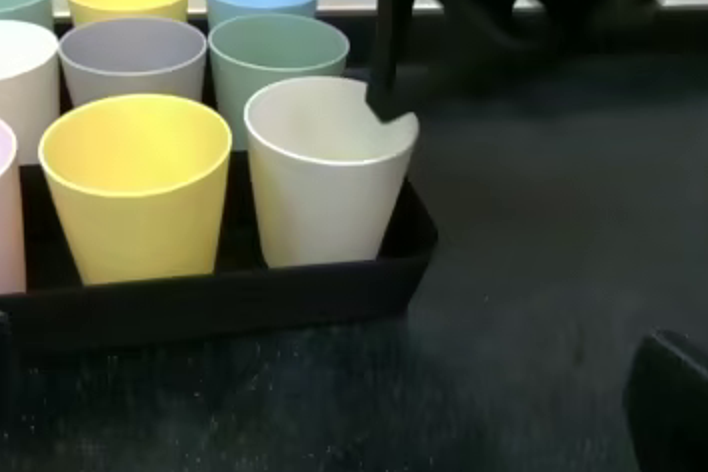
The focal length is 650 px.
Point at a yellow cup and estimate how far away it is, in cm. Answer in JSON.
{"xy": [133, 151], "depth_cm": 28.9}
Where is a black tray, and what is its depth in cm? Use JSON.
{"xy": [71, 317], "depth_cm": 25.1}
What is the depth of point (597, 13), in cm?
19.7
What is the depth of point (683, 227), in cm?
37.7
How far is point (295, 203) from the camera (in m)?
0.264
